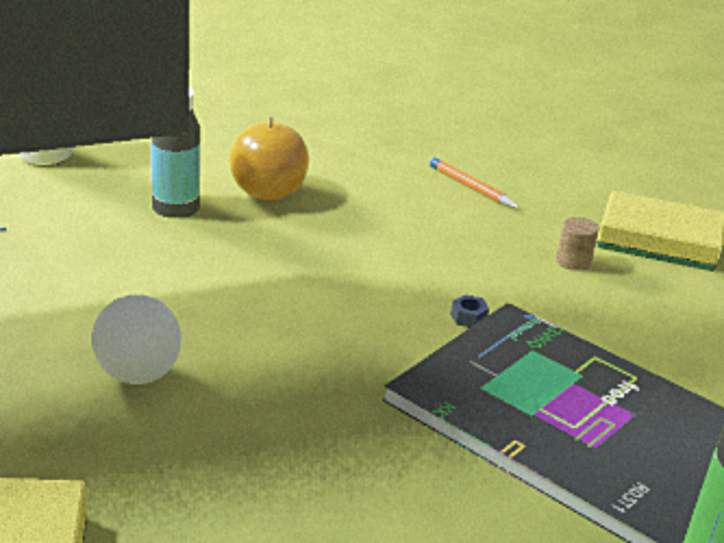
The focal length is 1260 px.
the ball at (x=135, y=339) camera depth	0.886m
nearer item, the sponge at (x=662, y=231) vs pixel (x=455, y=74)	the sponge at (x=662, y=231)
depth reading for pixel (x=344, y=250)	1.109m
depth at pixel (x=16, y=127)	0.941m
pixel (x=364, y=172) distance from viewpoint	1.230m
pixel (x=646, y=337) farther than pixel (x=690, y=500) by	0.178m
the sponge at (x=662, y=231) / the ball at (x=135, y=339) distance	0.482m
